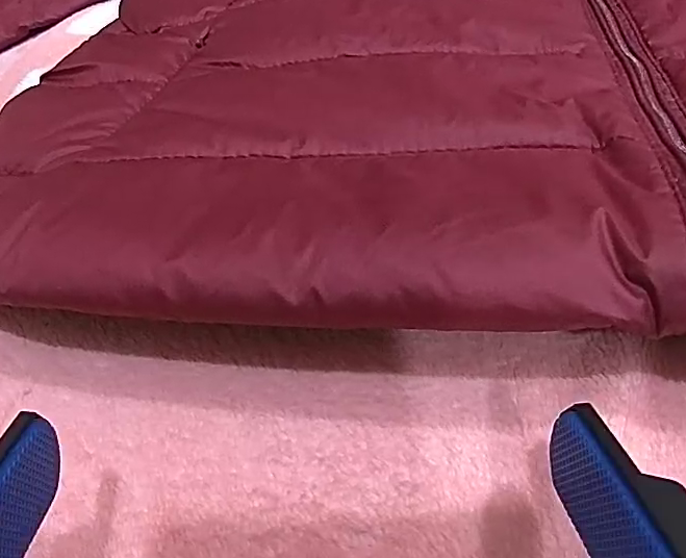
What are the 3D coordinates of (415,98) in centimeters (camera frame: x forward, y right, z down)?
(18.2, 2.2, -5.2)

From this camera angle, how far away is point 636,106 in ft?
0.548

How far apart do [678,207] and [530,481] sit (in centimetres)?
6.6

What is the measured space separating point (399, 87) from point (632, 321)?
0.344 ft

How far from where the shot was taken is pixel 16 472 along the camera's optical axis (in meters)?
0.093

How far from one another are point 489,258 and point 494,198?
19mm

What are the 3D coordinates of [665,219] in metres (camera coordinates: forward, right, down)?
(0.122, 0.067, -0.012)

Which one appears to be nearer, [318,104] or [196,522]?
[196,522]

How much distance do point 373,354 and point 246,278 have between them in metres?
0.040

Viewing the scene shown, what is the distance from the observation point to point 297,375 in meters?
0.155

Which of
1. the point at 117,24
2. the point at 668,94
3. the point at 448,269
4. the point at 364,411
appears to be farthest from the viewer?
the point at 117,24

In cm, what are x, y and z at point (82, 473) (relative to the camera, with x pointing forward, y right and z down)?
(14.3, -6.2, 4.8)

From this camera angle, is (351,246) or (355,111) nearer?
(351,246)

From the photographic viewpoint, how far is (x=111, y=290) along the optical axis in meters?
0.142

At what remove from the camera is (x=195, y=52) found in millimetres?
251

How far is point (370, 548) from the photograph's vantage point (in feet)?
0.402

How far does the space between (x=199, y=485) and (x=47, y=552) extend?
0.133 ft

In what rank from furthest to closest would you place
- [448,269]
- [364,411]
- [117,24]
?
[117,24] > [364,411] > [448,269]

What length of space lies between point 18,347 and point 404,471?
0.118m

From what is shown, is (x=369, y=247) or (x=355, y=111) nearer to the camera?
(x=369, y=247)

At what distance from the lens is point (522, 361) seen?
5.78 inches

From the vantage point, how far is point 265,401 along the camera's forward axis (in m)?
0.151

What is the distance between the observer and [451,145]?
0.163 meters
